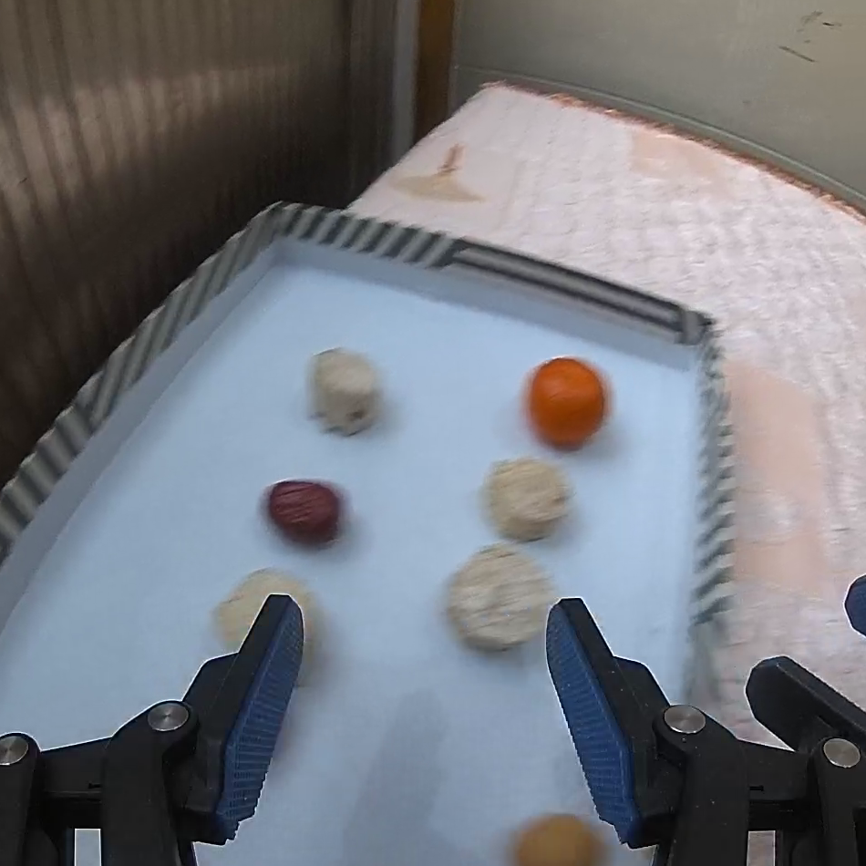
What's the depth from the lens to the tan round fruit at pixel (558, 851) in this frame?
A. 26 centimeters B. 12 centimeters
B. 12 centimeters

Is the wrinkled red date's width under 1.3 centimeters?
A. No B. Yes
A. No

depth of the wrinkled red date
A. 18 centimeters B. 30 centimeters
A. 18 centimeters

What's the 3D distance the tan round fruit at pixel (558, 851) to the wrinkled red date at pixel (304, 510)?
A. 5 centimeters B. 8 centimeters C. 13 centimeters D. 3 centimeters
C. 13 centimeters

